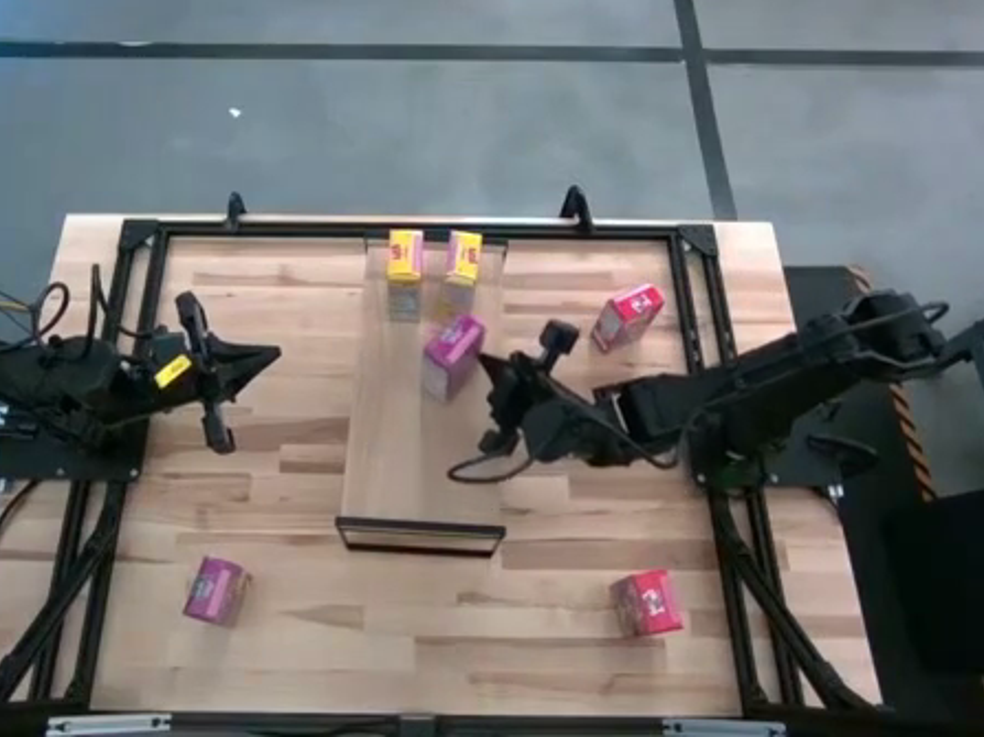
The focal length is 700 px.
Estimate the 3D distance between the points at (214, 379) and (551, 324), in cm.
37.9
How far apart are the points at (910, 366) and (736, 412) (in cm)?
25.7
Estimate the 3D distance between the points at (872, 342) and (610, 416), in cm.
26.7
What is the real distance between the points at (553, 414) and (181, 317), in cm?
41.2
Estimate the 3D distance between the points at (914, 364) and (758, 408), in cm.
23.3
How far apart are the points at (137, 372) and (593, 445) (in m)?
0.49
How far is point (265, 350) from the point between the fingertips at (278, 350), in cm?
1.5
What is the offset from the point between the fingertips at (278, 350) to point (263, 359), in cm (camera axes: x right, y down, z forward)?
-1.5, 1.0, -1.1
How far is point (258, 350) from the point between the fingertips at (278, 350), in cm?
2.2
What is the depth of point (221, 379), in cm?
74.9
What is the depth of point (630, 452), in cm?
71.7
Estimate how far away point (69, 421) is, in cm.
89.3
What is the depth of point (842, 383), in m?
0.76
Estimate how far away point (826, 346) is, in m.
0.66
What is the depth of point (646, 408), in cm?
72.8
